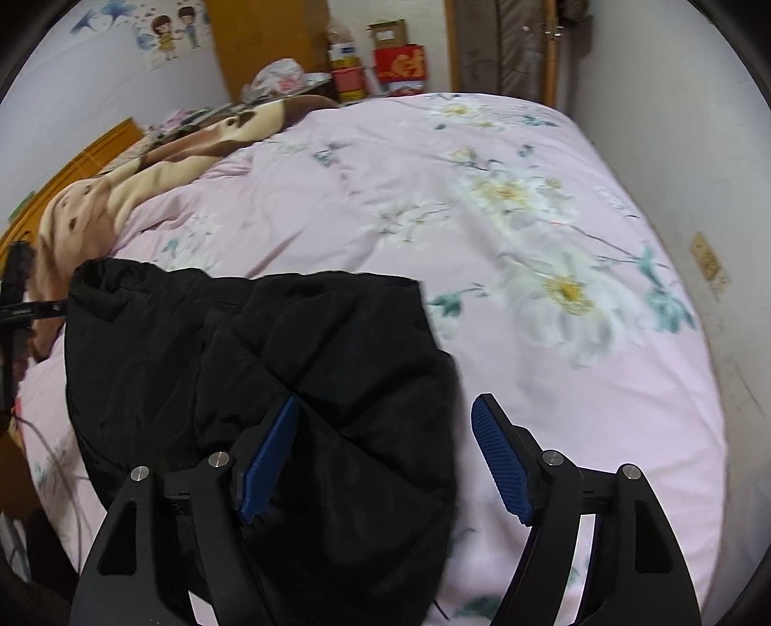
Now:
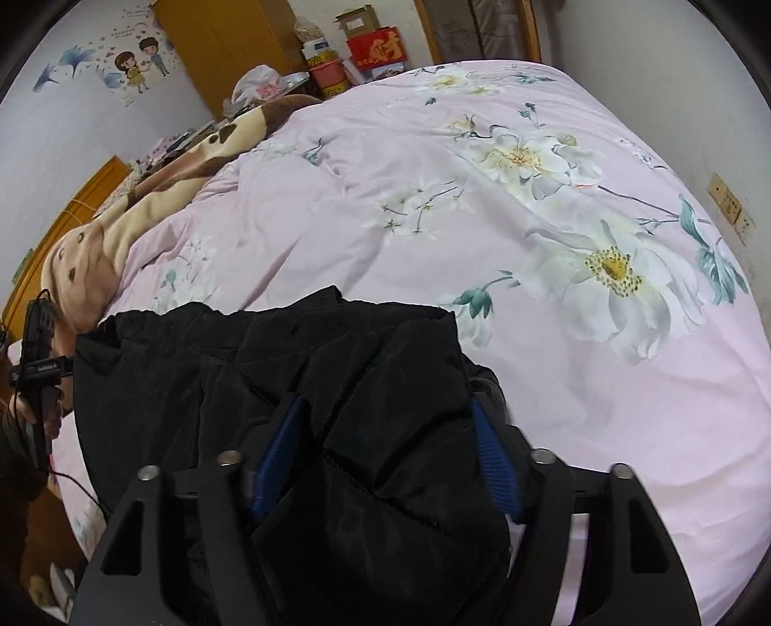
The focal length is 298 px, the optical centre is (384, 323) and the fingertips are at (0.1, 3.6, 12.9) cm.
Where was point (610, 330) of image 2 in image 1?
[557, 340]
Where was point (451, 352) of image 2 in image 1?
[417, 317]
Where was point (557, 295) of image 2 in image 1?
[516, 307]
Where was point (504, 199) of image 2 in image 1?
[486, 225]
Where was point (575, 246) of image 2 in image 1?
[538, 270]
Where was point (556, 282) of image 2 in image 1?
[517, 297]
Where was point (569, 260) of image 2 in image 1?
[530, 281]
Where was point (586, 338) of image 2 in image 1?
[535, 344]
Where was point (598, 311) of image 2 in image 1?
[549, 323]
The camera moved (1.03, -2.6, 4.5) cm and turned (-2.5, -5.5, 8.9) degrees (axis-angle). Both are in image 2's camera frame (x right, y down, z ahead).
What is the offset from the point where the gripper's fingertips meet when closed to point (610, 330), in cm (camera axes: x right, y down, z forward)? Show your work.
Match in image 1: (557, 340)
Lens distortion: too large to triangulate
Depth by eye ≈ 17.3 cm
Right of the camera ≈ 16.8 cm
Down from the camera ≈ 0.5 cm
Offset = (right, down, depth) - fingertips = (16.8, 0.5, 17.3) - (0.1, 3.6, 12.9) = (16.7, -3.1, 4.4) cm
Between the fingers? no
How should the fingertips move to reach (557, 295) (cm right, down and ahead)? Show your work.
Match in image 1: (516, 307)
Lens distortion: significant, but it mostly cancels in the depth
Corrected for the turn = (516, 307) rotated by (2.5, 5.5, -8.9) degrees = (547, 269)
Parallax in y = 269 - 295 = -26 px
Pixels from centre = 269 - 323 = -54 px
Depth = (focal length * move down - pixels from centre * move ahead) / parallax = (298 * (-2.6) - (-54) * 4.5) / (-26) = (-774.8 - (-243)) / (-26) = -531.8 / (-26) = 20.5 cm
Right of the camera ≈ 13.7 cm
Down from the camera ≈ -2.2 cm
Offset = (right, down, depth) - fingertips = (13.7, -2.2, 20.5) - (0.1, 3.6, 12.9) = (13.6, -5.8, 7.6) cm
Between the fingers? no
